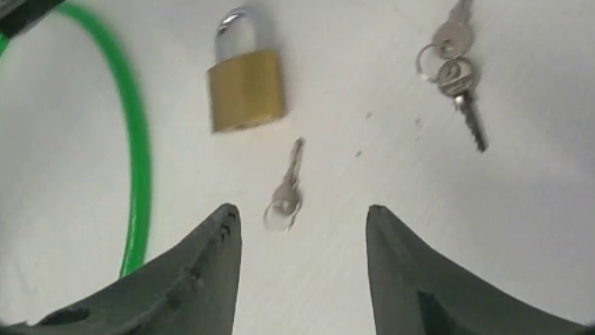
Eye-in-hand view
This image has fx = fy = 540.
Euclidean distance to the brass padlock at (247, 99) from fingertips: 16.0 cm
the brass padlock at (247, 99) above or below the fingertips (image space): above
